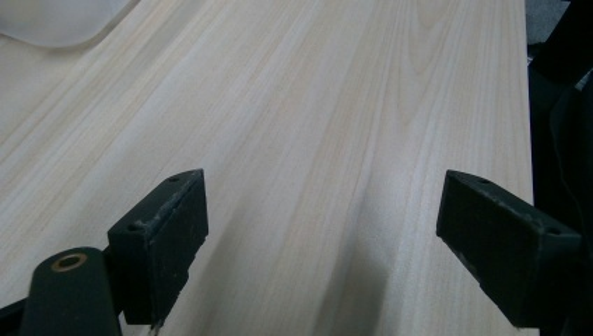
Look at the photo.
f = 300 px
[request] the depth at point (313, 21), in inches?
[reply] 7.2in
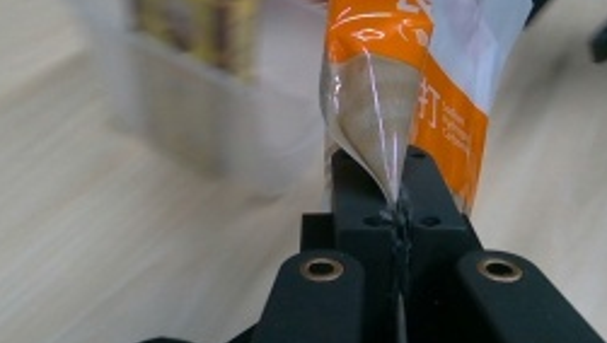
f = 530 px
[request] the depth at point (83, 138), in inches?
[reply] 12.6in
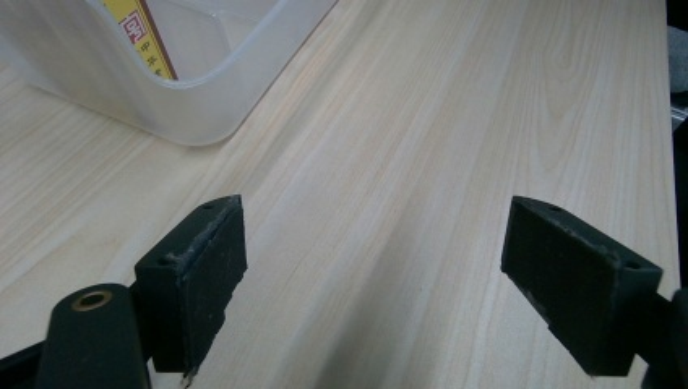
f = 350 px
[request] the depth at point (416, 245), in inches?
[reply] 6.5in
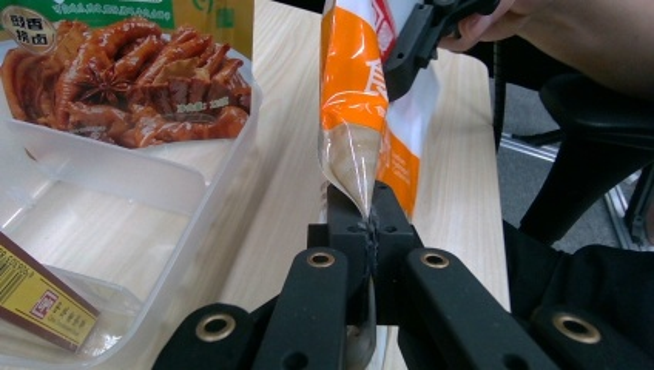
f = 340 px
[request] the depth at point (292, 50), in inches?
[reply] 16.2in
